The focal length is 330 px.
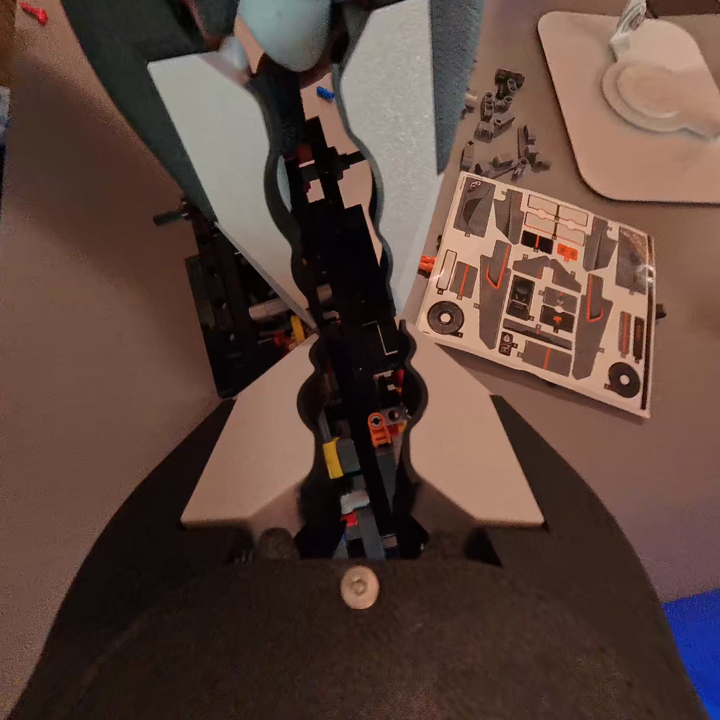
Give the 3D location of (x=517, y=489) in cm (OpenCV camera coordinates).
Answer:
(3.3, 2.7, 6.8)

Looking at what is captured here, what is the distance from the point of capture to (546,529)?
2.40 inches

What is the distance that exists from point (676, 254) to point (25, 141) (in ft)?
1.606

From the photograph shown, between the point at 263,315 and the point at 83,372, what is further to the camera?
the point at 83,372

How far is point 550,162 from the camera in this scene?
265 mm

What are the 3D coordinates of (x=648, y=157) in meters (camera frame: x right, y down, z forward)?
(0.248, -0.173, 0.278)

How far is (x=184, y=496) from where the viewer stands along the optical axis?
66 millimetres

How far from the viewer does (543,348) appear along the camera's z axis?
0.702ft

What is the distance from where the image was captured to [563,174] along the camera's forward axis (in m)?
0.268

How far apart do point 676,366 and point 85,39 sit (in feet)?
1.087

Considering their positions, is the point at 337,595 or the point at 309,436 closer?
the point at 337,595

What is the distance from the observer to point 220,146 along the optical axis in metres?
0.096

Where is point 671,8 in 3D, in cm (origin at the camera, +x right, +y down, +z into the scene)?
(33.6, -37.8, 35.0)

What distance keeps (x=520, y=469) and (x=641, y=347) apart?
220 millimetres

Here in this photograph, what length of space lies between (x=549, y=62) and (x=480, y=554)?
42.2 cm

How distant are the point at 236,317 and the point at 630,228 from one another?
299 mm

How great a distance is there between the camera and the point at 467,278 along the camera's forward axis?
22.3cm

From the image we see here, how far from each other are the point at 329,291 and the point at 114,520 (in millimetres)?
115

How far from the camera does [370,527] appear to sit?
145 mm

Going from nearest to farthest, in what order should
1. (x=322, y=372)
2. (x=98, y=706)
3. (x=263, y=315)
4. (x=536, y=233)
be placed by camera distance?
1. (x=98, y=706)
2. (x=322, y=372)
3. (x=263, y=315)
4. (x=536, y=233)

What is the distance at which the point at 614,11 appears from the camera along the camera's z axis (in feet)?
1.111

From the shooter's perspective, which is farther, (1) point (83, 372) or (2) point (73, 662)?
(1) point (83, 372)

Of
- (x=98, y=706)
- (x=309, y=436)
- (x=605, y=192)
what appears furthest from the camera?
(x=605, y=192)
